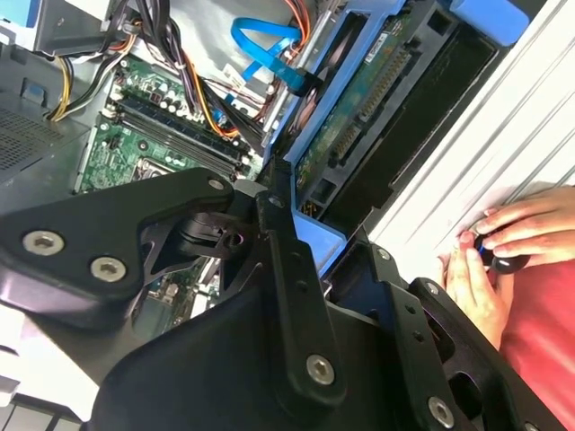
**how far away is the disk @ (360, 135) from the camera in this shot
A: 65 mm B: 126 mm**
B

**For this image, determine the depth of point (62, 241).
A: 67 mm B: 190 mm C: 95 mm D: 134 mm**
A

**camera to point (202, 331) distance pls
A: 70 mm B: 131 mm C: 245 mm D: 37 mm**
A

**distance camera point (249, 216)
A: 65 mm B: 120 mm**
B

**Which is closer to the camera if you compare point (128, 279) and point (22, 55)?
A: point (22, 55) B: point (128, 279)**
B

